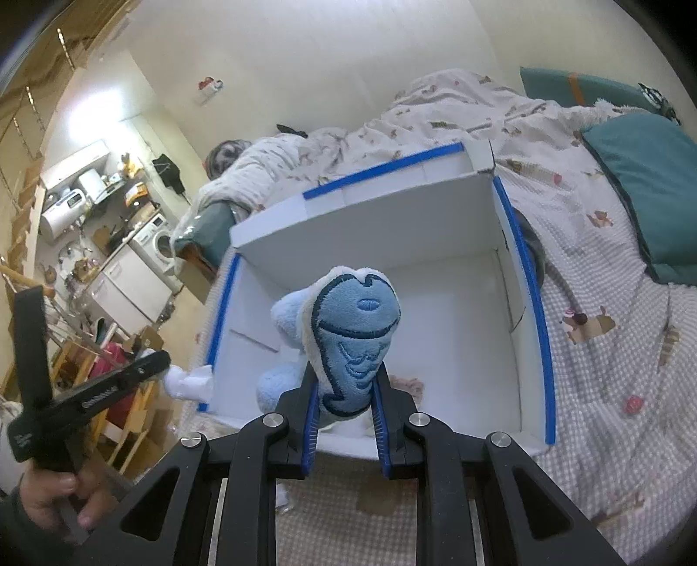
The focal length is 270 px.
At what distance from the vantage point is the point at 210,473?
6.1cm

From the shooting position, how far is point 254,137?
4.638 ft

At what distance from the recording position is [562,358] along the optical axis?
0.703 ft

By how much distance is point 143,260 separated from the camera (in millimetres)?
2206

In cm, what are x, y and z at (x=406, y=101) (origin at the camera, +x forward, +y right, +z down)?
(96.3, 27.8, -92.7)

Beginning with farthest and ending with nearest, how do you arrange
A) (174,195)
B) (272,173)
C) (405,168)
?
1. (174,195)
2. (272,173)
3. (405,168)

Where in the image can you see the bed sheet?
(610, 392)

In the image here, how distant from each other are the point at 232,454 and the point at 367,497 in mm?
223

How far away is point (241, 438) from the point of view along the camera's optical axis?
2.65 inches

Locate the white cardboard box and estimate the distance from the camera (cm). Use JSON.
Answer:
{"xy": [462, 331], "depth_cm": 27.6}

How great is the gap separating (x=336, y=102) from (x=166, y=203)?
8.007 feet

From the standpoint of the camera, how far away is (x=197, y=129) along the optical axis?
52.50 inches

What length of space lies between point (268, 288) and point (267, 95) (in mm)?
1527

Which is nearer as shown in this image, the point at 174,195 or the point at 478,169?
the point at 478,169

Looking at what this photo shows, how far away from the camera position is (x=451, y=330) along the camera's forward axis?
282 mm

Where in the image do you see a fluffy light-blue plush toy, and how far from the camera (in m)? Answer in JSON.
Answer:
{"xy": [353, 335], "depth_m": 0.096}

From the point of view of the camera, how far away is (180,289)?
8.435 ft

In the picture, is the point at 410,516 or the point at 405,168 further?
the point at 405,168

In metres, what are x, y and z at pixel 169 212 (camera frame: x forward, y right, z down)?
(2.570, -2.122, -1.077)

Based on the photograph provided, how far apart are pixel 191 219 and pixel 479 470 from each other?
954 mm
